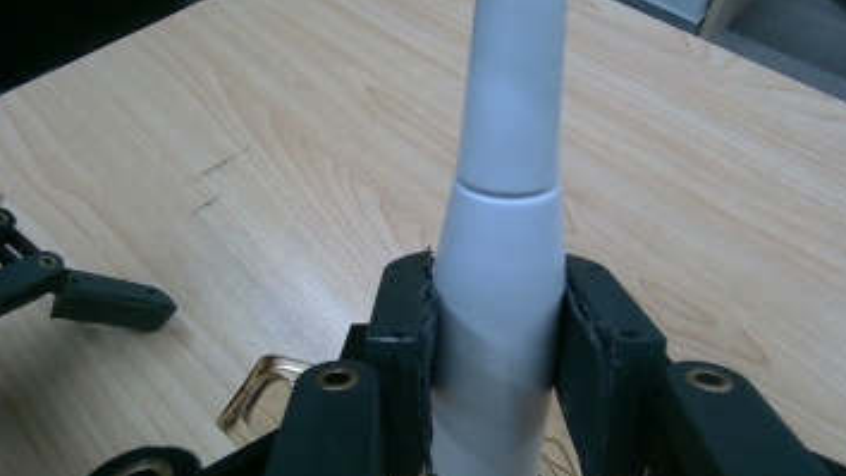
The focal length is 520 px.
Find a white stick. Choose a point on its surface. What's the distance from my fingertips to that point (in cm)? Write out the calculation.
Where the fingertips would meet: pixel (487, 293), depth ≈ 11.2 cm
White stick: pixel (498, 278), depth ≈ 8.3 cm
Forward = object depth − fingertip depth = 8.3 − 11.2 = -2.9 cm
Right of the fingertips ≈ -0.1 cm
Down from the fingertips ≈ -0.4 cm
Total distance = √(forward² + right² + down²) = √((-2.9)² + (-0.1)² + (-0.4)²) = 2.9 cm
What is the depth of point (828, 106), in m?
0.302
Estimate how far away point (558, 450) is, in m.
0.195
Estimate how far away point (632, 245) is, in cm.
24.9
